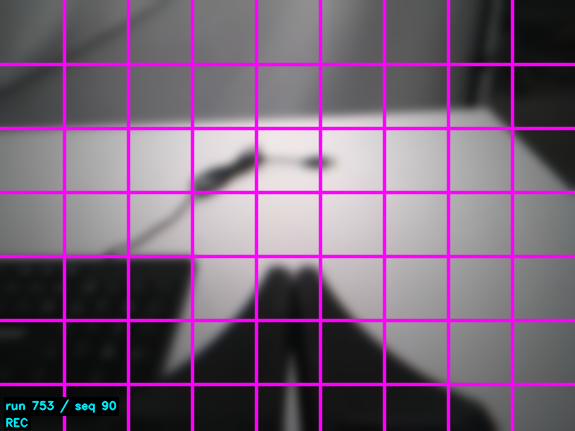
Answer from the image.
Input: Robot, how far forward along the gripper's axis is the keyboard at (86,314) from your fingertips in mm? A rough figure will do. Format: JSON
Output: {"result_mm": 179}
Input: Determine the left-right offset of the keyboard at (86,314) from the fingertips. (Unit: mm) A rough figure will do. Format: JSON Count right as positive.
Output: {"right_mm": -147}
